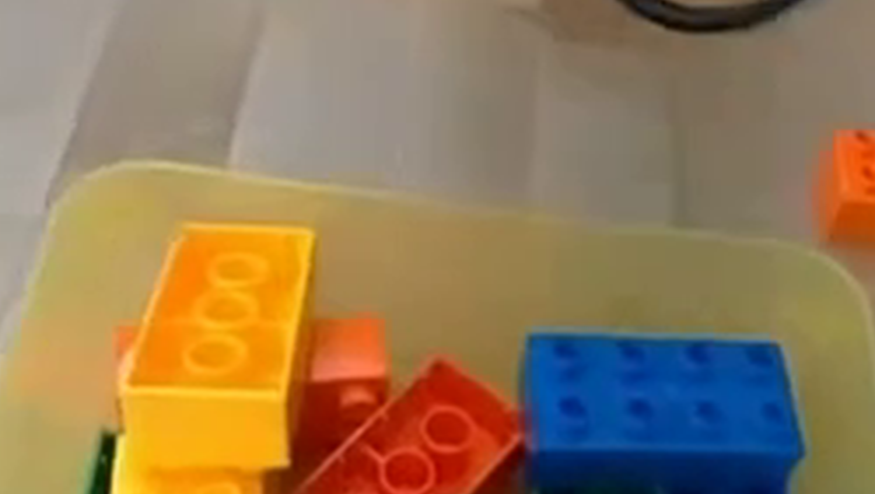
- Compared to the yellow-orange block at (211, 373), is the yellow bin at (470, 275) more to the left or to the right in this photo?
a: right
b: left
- a: right
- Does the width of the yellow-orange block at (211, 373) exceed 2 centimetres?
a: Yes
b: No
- a: Yes
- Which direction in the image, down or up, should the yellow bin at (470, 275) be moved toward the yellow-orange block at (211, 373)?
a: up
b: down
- b: down
